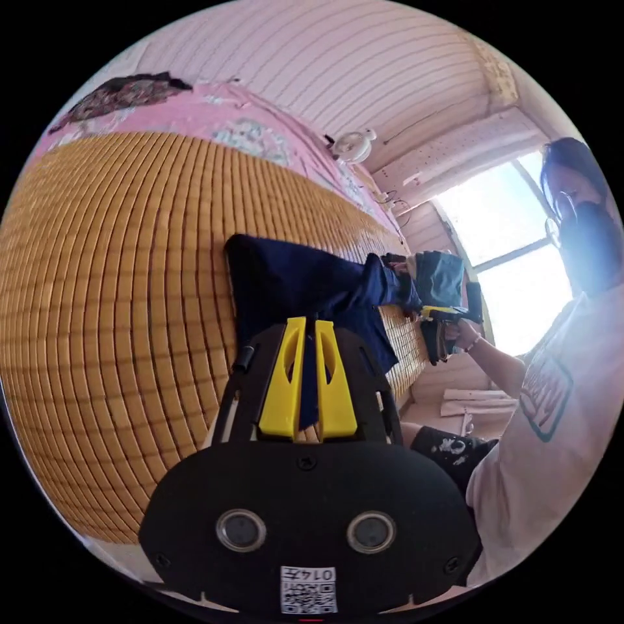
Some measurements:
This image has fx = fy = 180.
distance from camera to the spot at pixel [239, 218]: 29.3 centimetres
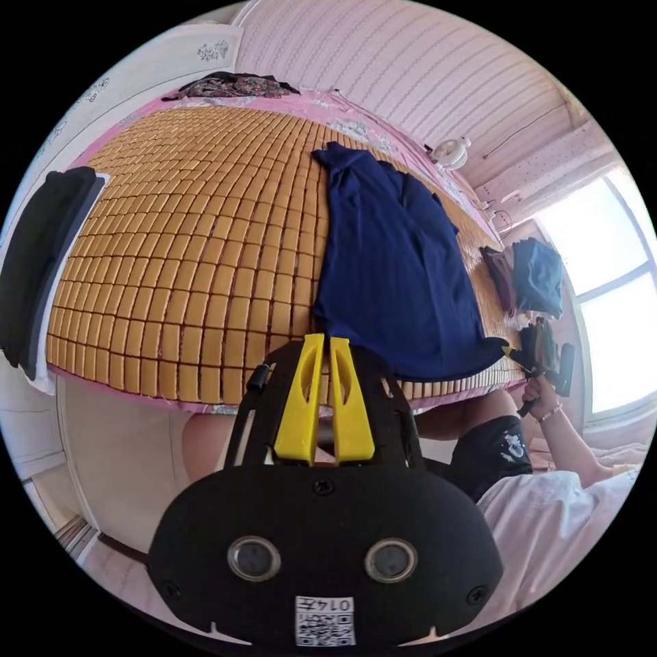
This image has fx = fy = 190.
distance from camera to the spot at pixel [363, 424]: 7.0 centimetres
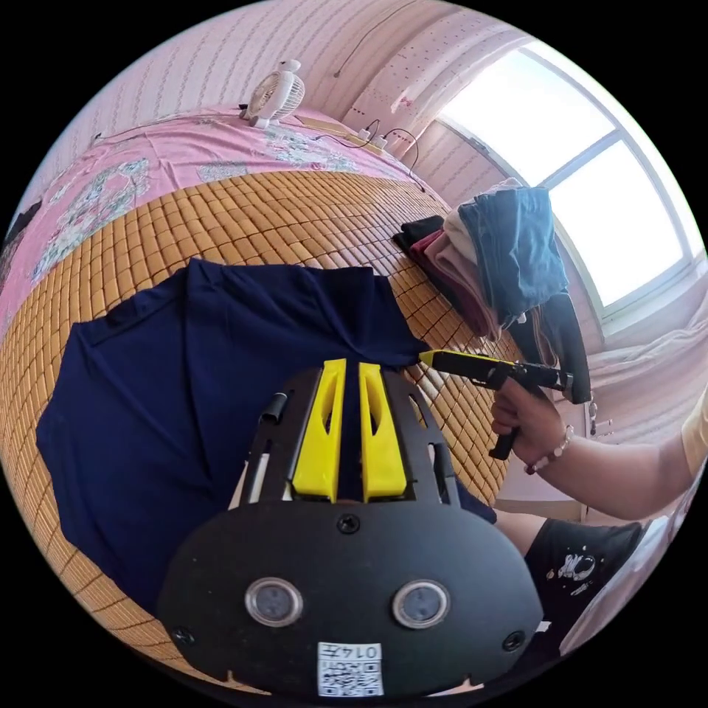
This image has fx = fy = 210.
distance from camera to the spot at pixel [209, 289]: 18.0 centimetres
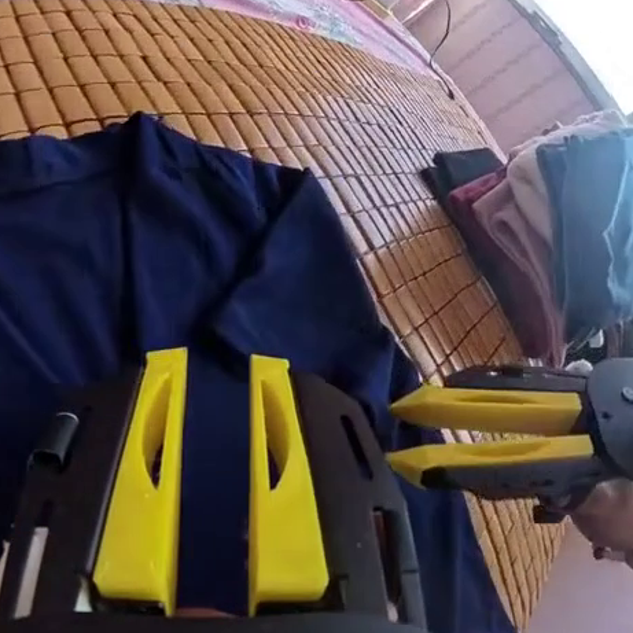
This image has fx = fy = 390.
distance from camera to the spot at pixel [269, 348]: 22.5 centimetres
